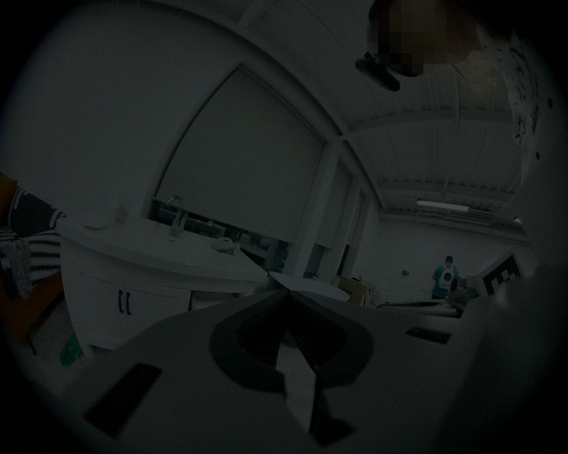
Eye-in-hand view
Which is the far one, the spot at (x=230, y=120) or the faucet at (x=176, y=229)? The spot at (x=230, y=120) is the more distant one.
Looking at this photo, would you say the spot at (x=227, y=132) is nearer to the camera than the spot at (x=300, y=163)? yes
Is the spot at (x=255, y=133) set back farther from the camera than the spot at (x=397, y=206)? no
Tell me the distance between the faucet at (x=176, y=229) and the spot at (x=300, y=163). About 1.52 m apart.
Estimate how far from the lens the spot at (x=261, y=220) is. Close to 1.41 m.
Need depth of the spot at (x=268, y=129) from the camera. Roughly 1.27 m.
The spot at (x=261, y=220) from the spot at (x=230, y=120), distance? It comes to 1.05 m.
